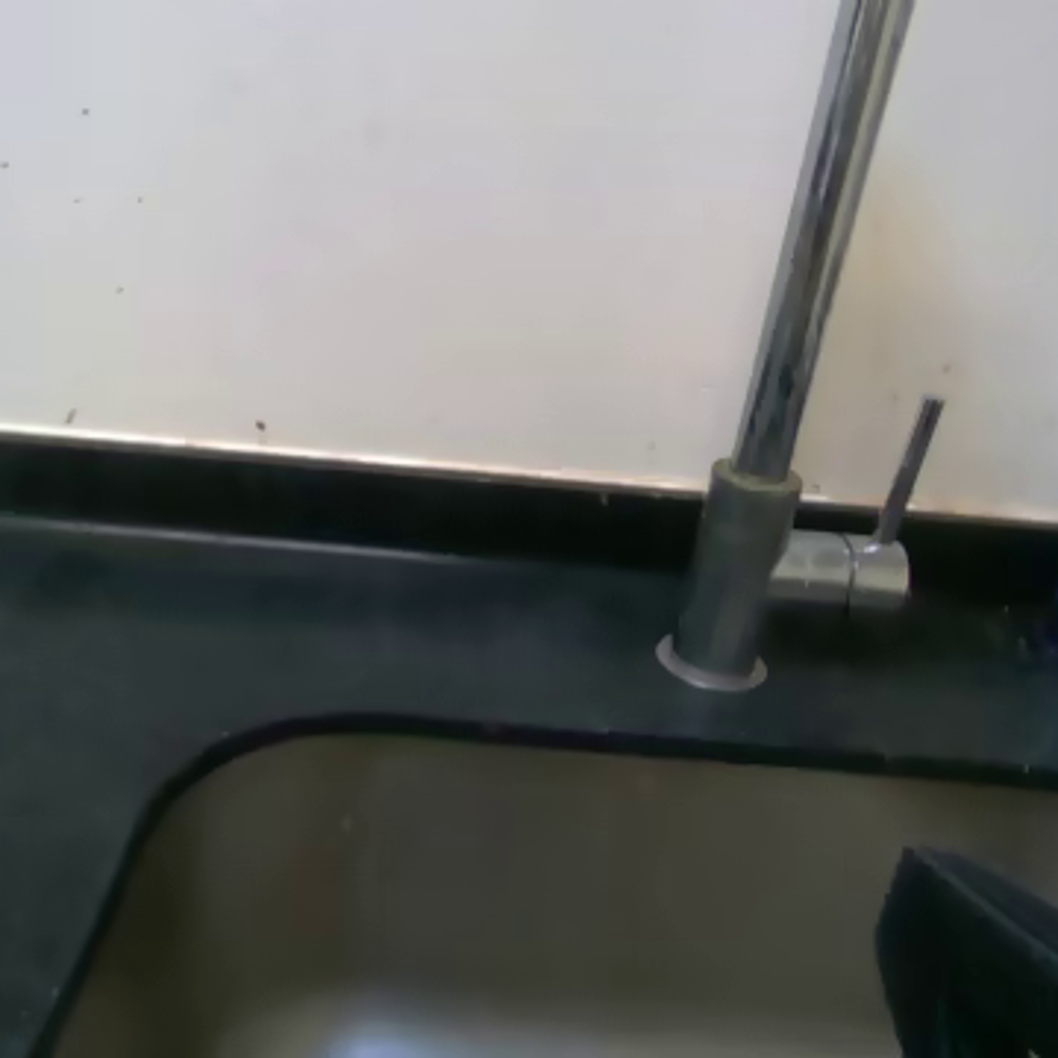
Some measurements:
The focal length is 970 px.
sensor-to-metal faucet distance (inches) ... 15.7
